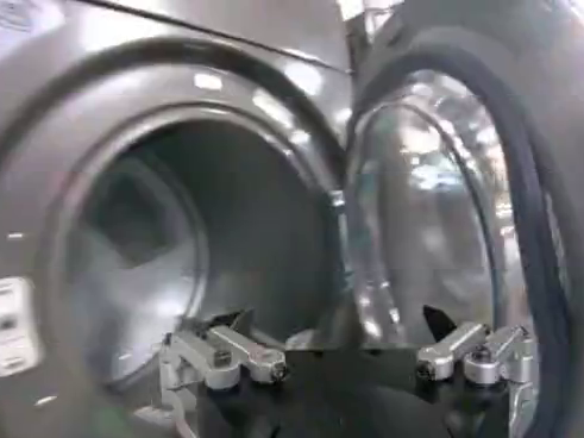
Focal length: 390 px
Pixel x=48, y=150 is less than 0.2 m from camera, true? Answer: no
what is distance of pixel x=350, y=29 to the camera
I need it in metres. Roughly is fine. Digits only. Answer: 0.80
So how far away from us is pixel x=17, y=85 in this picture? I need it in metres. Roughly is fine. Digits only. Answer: 0.38
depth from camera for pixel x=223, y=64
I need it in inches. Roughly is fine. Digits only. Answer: 22
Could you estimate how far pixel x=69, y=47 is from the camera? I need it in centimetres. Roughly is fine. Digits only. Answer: 41
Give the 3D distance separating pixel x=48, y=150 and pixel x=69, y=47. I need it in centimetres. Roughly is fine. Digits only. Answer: 10
